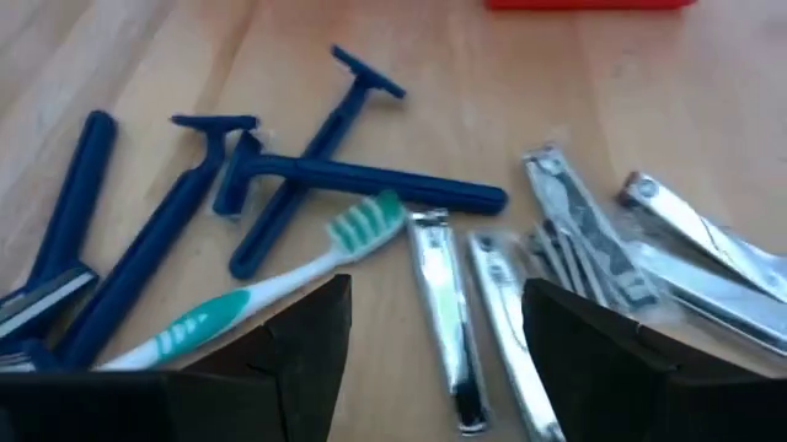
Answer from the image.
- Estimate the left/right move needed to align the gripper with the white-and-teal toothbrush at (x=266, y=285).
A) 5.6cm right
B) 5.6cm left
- B
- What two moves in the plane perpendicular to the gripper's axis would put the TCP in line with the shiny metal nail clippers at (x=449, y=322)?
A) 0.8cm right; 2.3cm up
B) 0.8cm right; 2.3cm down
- B
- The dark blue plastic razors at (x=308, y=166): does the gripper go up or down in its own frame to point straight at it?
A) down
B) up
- B
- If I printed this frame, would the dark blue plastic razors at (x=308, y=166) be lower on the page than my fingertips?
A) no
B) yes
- A
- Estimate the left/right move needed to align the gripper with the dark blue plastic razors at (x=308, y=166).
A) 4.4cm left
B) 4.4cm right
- A
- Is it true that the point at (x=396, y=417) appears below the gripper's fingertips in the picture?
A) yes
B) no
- A
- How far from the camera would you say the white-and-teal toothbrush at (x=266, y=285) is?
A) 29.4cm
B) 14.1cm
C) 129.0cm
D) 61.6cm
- B
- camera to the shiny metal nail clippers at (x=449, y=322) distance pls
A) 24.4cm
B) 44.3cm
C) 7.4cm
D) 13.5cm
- D
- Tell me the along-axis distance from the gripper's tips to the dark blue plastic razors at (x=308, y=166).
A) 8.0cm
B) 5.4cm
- B
